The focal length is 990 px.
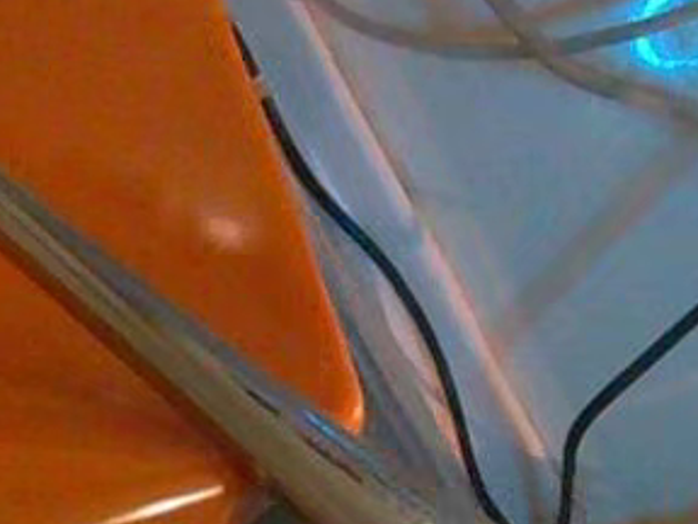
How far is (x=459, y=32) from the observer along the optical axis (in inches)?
16.17

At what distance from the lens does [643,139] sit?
1.331 feet

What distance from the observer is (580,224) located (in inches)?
16.93

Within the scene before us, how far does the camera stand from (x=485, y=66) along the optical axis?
0.414 meters

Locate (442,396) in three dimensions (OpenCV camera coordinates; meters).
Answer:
(0.044, 0.064, 0.449)

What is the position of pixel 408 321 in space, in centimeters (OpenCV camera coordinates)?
(2.7, 2.8, 44.6)

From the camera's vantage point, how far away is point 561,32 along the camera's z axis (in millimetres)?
396

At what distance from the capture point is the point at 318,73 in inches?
16.57

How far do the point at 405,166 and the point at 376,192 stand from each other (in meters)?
0.017

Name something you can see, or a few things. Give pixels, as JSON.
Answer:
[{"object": "metal utensil handle", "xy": [192, 369]}]

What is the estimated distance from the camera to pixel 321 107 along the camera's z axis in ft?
1.392

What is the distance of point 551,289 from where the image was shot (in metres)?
0.444
